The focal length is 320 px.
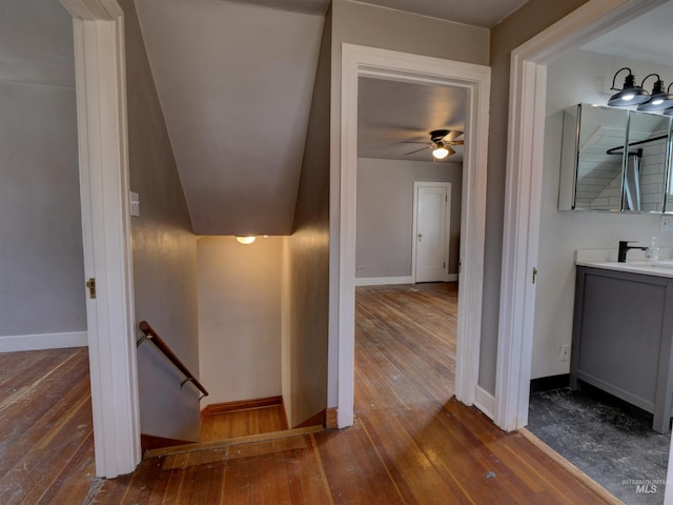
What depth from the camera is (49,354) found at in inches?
111

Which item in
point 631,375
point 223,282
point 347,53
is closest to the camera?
point 347,53

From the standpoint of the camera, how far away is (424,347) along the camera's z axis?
10.2 feet

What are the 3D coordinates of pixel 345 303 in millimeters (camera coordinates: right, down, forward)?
(49, 278, 1767)

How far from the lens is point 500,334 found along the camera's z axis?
1.83 m

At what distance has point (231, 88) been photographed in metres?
2.02

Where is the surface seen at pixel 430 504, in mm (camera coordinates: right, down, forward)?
(386, 1034, 1330)

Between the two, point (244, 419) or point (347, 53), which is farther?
point (244, 419)

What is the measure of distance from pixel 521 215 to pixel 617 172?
1.28 metres

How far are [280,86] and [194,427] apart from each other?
2.92 meters

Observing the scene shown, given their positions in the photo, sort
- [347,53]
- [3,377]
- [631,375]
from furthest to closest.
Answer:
[3,377], [631,375], [347,53]

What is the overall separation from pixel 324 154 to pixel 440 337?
7.91ft

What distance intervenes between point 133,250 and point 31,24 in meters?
1.58

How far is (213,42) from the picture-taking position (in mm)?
1816

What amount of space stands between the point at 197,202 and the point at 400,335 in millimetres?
2400

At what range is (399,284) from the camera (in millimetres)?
6258

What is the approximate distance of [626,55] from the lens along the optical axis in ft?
7.39

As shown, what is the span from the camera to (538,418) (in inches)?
81.2

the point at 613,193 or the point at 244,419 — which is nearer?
the point at 613,193

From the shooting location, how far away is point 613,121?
2.29 meters

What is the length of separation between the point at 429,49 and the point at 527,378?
6.30ft

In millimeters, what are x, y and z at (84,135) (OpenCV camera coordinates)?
(-1036, -482, 1332)
